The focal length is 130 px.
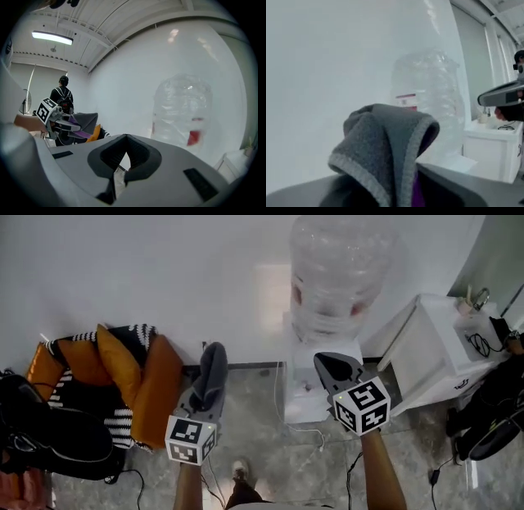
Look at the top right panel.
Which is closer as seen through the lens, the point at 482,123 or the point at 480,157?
the point at 480,157

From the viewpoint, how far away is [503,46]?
7.771 feet

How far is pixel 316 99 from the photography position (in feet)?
1.98

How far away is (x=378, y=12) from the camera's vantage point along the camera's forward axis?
0.77 metres

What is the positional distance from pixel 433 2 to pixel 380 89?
109.4 cm

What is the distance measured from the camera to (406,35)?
87.7 centimetres

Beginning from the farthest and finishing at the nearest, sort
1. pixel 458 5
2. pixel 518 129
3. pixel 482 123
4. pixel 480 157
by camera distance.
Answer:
pixel 458 5 > pixel 482 123 > pixel 480 157 > pixel 518 129

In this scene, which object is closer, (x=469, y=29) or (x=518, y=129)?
(x=518, y=129)

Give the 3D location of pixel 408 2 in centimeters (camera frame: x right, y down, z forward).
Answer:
(10.4, -85.2, 90.0)

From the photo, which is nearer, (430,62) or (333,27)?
(430,62)

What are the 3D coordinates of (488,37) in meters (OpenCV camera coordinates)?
(1.900, -1.361, 2.040)

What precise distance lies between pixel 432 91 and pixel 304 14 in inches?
32.26

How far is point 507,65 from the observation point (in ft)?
7.56

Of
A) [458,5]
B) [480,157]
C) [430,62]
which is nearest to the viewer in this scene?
[430,62]

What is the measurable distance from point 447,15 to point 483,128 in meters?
1.26

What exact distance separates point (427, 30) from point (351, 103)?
0.87 meters

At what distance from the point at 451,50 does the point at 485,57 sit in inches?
57.16

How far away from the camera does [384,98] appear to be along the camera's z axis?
780 mm

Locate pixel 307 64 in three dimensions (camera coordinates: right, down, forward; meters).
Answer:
(-0.460, -0.202, 0.582)

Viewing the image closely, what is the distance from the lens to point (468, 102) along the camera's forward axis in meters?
1.21

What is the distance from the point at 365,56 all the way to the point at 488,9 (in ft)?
9.17

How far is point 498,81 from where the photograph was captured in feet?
6.65

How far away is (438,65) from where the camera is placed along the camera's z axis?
0.43m
